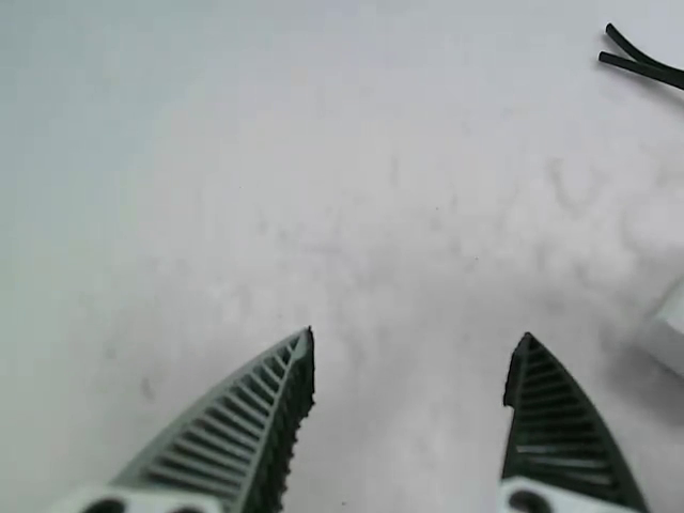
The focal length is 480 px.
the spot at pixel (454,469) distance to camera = 16.1 cm.
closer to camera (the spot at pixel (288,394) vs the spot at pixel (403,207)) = The spot at pixel (288,394).
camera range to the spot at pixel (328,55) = 29.2 cm.
